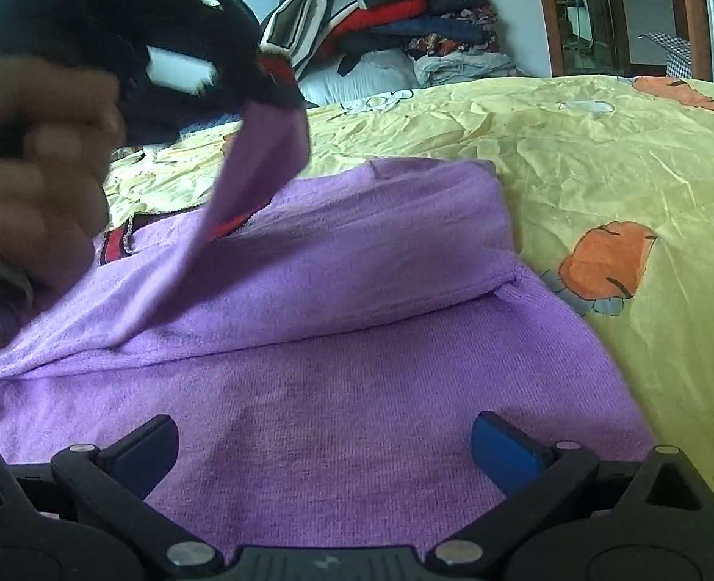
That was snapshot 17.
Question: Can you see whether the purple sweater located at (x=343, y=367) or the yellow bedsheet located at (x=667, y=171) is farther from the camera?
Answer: the yellow bedsheet

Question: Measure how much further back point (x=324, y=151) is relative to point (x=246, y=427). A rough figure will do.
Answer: approx. 29 cm

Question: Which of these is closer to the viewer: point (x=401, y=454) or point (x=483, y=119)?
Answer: point (x=401, y=454)

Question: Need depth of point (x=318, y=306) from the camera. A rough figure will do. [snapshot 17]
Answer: approx. 22 cm

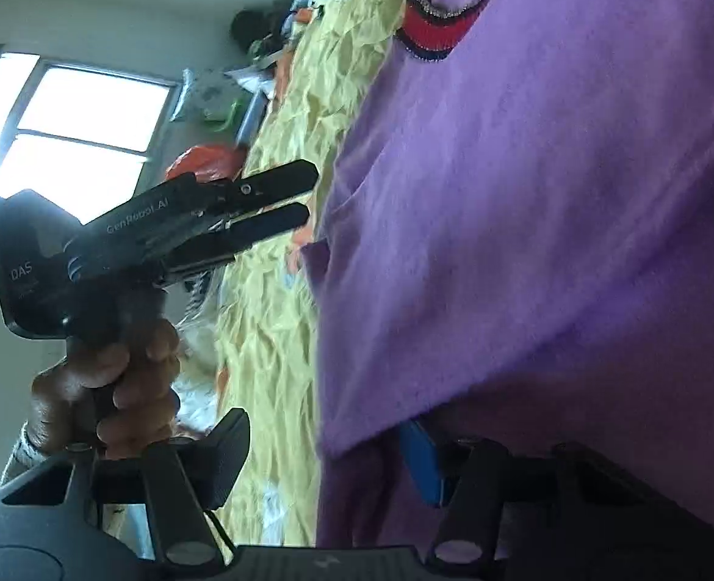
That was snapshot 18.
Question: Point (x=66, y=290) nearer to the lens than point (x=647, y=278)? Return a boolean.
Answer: false

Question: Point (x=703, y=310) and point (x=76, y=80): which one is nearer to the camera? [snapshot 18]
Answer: point (x=703, y=310)

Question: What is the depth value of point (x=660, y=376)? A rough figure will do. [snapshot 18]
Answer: approx. 9 cm

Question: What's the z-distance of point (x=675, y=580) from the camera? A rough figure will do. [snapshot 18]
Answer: approx. 4 cm

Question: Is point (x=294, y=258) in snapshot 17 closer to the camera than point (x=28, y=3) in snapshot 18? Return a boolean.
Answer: true

